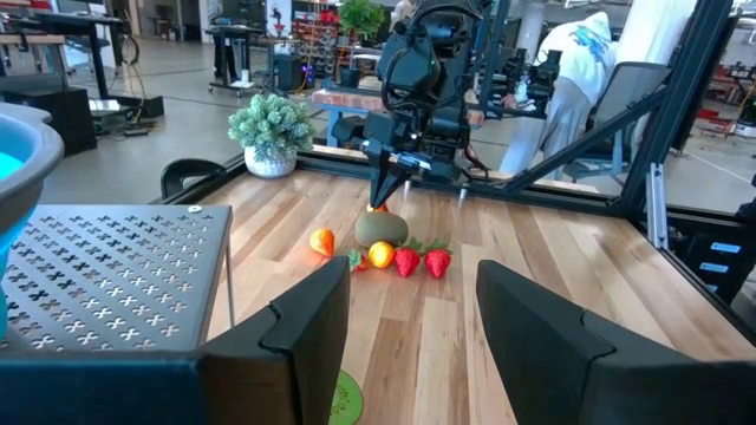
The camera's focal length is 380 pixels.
the perforated grey metal stand at (113,273) left/right of gripper: Left.
left/right shift for the orange fruit at (382,249): 0.9 cm to the left.
jaw tips to the orange fruit at (382,249) forward along the tool axis: 33.8 cm.
remaining stroke from the fingertips to the perforated grey metal stand at (113,273): 8.6 cm.
